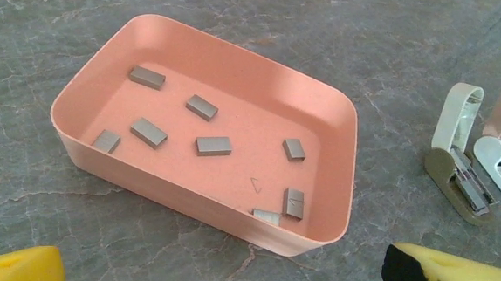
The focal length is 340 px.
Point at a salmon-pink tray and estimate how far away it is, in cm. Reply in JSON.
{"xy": [195, 198], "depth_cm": 18.7}
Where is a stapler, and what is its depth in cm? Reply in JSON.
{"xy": [457, 160], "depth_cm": 27.8}
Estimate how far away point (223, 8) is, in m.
0.372
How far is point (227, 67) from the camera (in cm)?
27.4
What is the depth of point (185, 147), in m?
0.247
